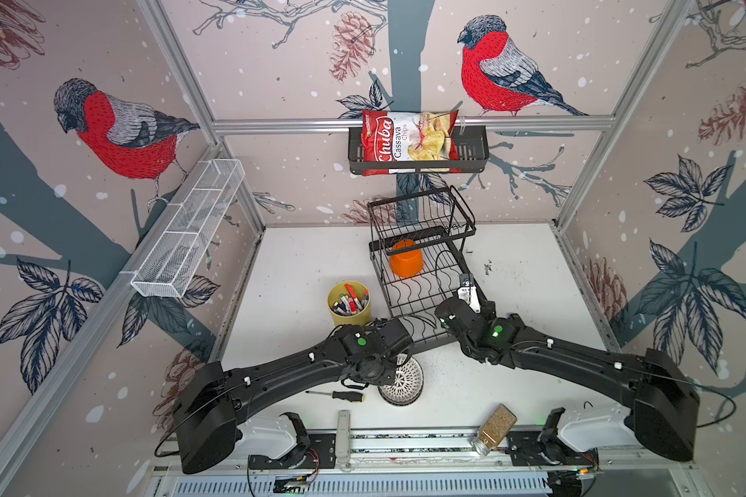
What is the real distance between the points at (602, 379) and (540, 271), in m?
0.67
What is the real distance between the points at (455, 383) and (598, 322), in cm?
52.4
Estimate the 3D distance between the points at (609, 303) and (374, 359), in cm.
85.3
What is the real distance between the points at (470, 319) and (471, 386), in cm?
33.9
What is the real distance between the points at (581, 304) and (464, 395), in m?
0.50
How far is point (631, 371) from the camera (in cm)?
44.9
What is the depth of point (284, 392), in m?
0.46
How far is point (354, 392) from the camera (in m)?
0.83
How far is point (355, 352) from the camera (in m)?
0.54
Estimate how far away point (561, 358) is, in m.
0.51
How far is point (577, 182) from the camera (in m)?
1.12
